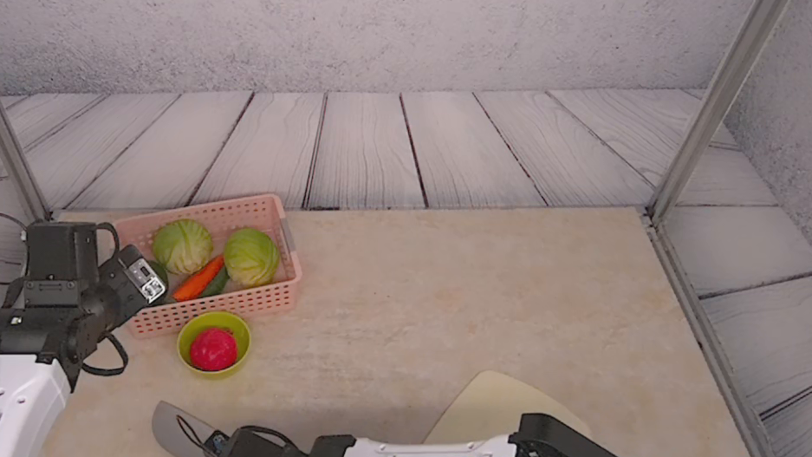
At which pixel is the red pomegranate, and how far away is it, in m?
(214, 349), 0.967 m
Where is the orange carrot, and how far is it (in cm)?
(200, 277), 111.1 cm
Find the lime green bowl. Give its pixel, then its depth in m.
(191, 327), 1.009 m
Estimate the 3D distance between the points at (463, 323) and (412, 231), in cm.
22.1
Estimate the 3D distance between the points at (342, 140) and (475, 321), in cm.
38.5
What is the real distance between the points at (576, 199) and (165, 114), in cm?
78.6
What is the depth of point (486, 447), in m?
0.54
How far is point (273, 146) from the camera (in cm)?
116.2
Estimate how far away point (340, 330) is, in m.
1.06
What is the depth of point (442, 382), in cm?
100.3
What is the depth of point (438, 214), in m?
1.25
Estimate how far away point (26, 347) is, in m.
0.53
